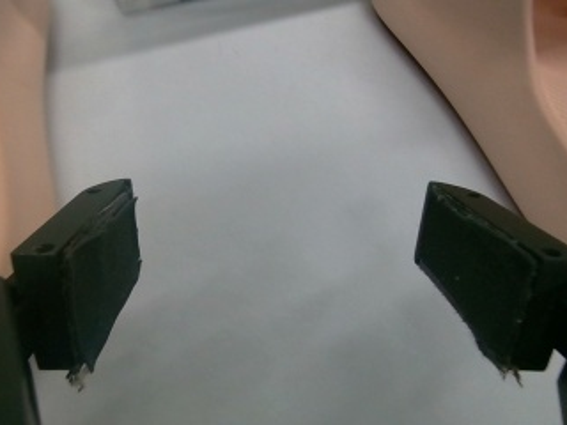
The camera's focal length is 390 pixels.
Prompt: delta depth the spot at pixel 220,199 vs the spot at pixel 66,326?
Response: 8 cm.

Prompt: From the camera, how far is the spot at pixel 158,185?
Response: 15 cm.

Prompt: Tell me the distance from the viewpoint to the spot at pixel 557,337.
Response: 8 cm.

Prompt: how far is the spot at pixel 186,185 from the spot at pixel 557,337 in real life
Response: 12 cm.

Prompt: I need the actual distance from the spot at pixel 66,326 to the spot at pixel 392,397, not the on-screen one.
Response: 9 cm.

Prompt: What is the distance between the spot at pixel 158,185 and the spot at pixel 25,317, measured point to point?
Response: 9 cm.

